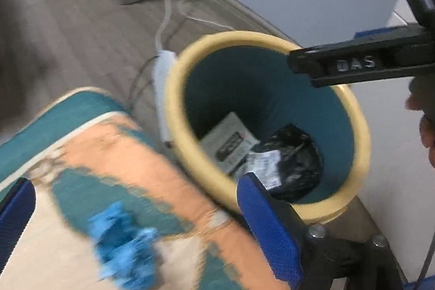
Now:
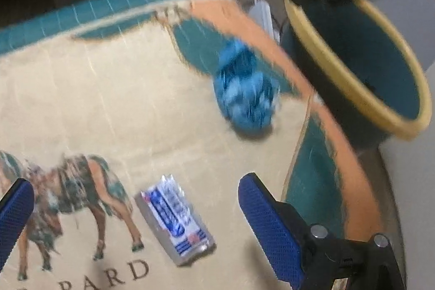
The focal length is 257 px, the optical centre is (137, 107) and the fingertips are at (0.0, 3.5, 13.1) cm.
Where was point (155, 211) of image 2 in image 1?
out of view
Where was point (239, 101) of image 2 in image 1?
[119, 276]
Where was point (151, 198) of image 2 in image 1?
out of view
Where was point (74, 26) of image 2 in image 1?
out of view
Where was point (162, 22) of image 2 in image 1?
[39, 183]
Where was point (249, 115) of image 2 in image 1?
[131, 286]
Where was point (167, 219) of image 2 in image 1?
out of view
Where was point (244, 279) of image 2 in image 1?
out of view
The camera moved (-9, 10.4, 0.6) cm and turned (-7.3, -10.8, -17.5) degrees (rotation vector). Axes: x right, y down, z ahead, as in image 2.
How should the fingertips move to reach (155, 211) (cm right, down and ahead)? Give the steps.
In image 1: out of view, so can't triangulate
Estimated depth ≈ 15.3 cm
Right of the camera ≈ 1.1 cm
Down from the camera ≈ 6.6 cm
Offset = (right, down, depth) - fingertips = (1.1, 6.6, 15.3) - (0.0, 3.5, 13.1) = (1.1, 3.1, 2.2) cm
Would closing now pinch that exact spot? no
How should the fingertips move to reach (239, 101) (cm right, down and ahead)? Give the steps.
In image 1: (119, 276)
Lens distortion: too large to triangulate
Estimated depth ≈ 17.7 cm
Right of the camera ≈ 7.4 cm
Down from the camera ≈ -0.4 cm
Offset = (right, down, depth) - fingertips = (7.4, -0.4, 17.7) - (0.0, 3.5, 13.1) = (7.4, -3.9, 4.6) cm
Would closing now pinch that exact spot? no
